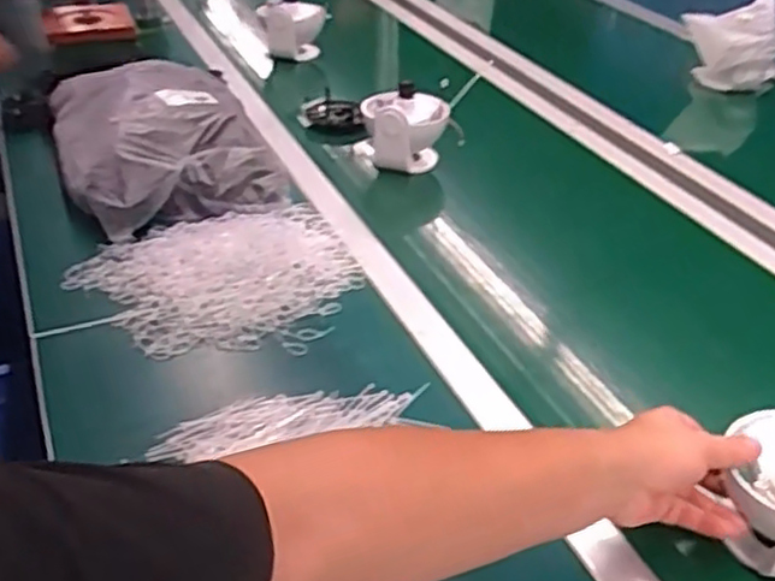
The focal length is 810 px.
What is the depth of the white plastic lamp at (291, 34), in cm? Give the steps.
Edge pixels: (256, 15), (326, 15)
Physical size: about 13.3 cm
Size in pixels = 326 - 256 = 70 px
Distance from the camera = focal length * physical size / size in pixels = 810 * 13.3 / 70 = 153.9 cm
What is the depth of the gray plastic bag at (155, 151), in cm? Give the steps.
Edge pixels: (61, 184), (261, 137)
Physical size: about 27.0 cm
Size in pixels = sqrt((261 - 61)^2 + (184 - 137)^2) = 205 px
Distance from the camera = focal length * physical size / size in pixels = 810 * 27.0 / 205 = 106.7 cm
